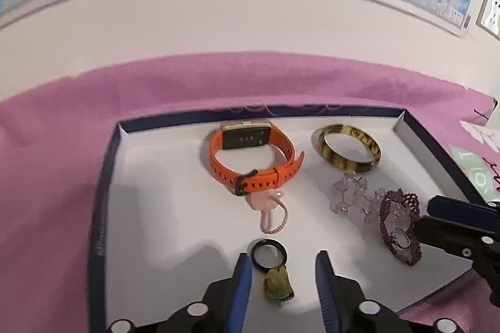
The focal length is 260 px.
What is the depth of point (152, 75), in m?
0.234
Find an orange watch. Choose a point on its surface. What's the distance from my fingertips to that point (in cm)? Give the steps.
Where the fingertips would meet: at (281, 261), depth: about 13.1 cm
Orange watch: at (241, 135), depth: about 20.5 cm
Forward = object depth - fingertip depth = 20.5 - 13.1 = 7.4 cm
Right of the fingertips: about -3.3 cm
Down from the fingertips: about -8.2 cm
Distance = sqrt(forward^2 + right^2 + down^2) = sqrt(7.4^2 + (-3.3)^2 + (-8.2)^2) = 11.5 cm
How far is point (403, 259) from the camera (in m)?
0.170
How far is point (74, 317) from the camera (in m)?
0.104
